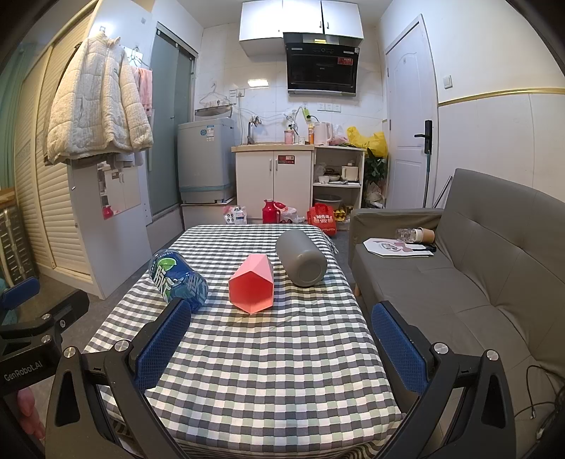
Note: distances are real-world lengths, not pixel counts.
Give an estimate of the distance between the point at [287, 240] and the point at [448, 327].
0.55 m
Distance of the point at [316, 146] from the lens?
1.81 m
What's the camera depth reading for the point at [172, 346]?
0.08 m
Find the distance between the point at [448, 327] and the camera.
0.46 m
Is the point at [220, 63] more in the foreground than the point at [287, 240]? (yes/no)
No
